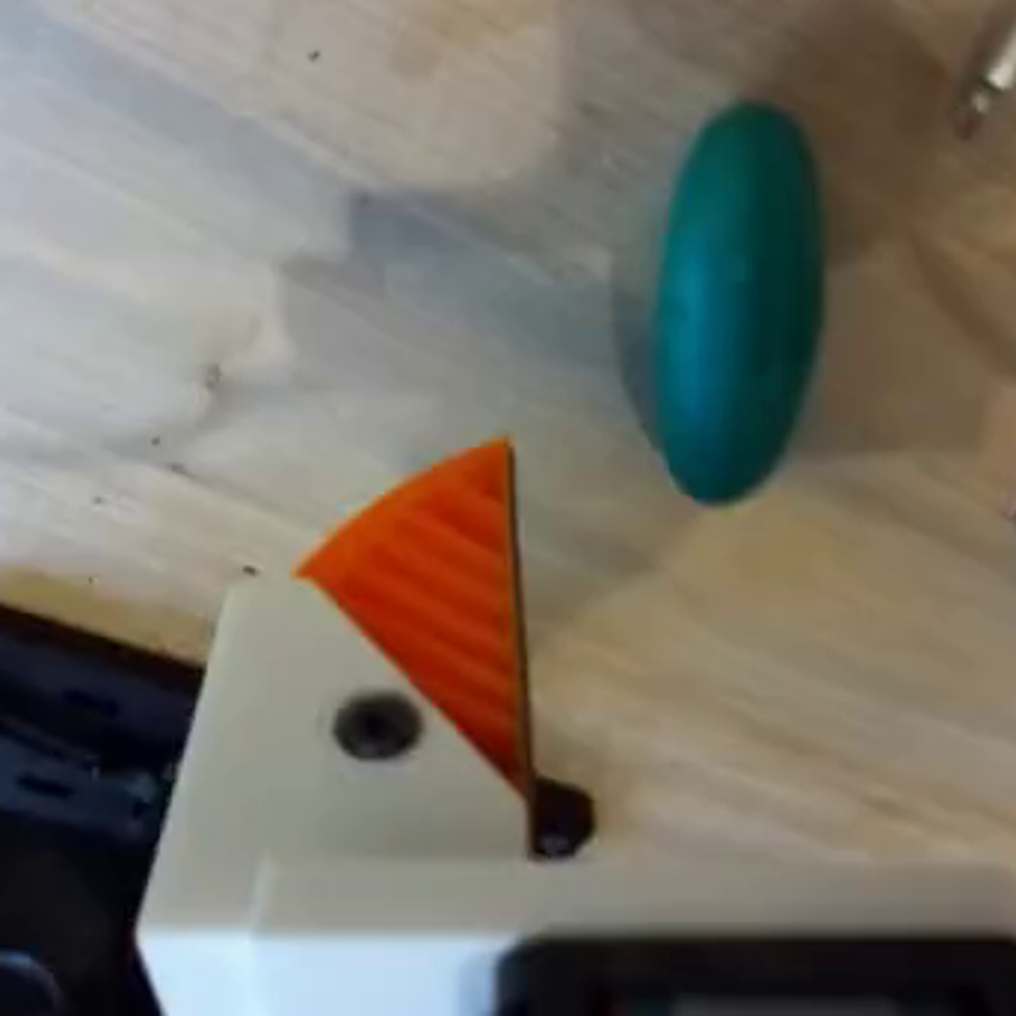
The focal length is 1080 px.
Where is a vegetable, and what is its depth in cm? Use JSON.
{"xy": [736, 297], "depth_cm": 21.2}
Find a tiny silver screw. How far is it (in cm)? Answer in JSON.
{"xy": [1005, 63], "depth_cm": 21.7}
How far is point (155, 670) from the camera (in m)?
0.301
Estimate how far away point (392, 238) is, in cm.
23.1
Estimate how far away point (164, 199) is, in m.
0.223
